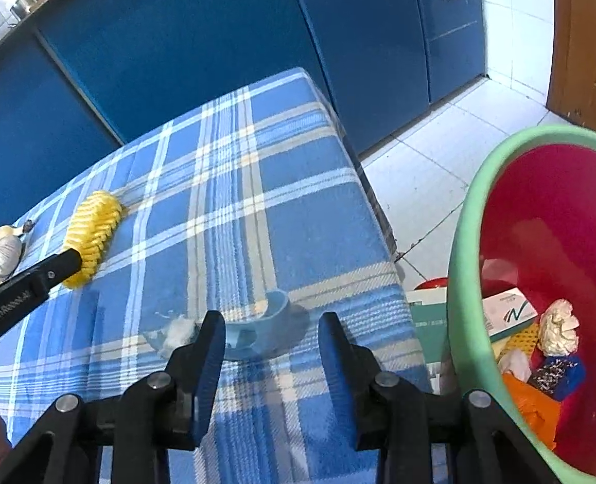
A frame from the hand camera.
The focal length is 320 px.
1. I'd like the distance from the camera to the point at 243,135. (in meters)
The camera is 0.234 meters from the point at 243,135.
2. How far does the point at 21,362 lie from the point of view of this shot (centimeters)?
I'd say 17.5 centimeters.
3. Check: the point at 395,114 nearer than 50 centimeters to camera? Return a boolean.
false
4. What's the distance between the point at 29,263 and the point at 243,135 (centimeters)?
The distance is about 27.3 centimeters.
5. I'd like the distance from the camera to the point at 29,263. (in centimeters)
It's about 25.3 centimeters away.
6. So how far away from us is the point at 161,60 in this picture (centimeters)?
I'd say 46.8 centimeters.
